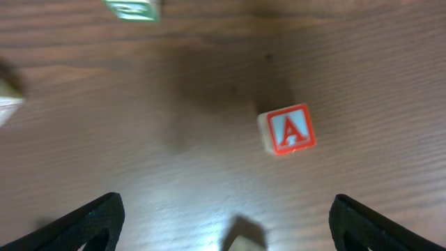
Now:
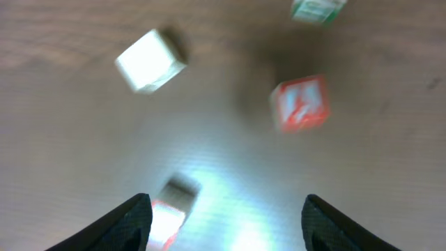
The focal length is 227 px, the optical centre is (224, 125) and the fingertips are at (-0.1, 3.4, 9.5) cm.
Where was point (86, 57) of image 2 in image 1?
out of view
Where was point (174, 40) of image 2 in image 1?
[1, 73]
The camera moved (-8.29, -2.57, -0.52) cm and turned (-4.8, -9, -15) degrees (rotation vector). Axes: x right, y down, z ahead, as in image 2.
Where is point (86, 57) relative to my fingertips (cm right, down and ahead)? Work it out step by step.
Same point in image 1: out of view, so can't triangulate
Depth ≈ 20.3 cm
Right of the camera ≈ -12.6 cm
Down from the camera ≈ -6.2 cm
From the fingertips = (right, down, depth) - fingertips = (-12.6, -6.2, 20.3) - (-0.1, 3.4, 9.5) = (-12.5, -9.6, 10.8) cm
Between the fingers? no
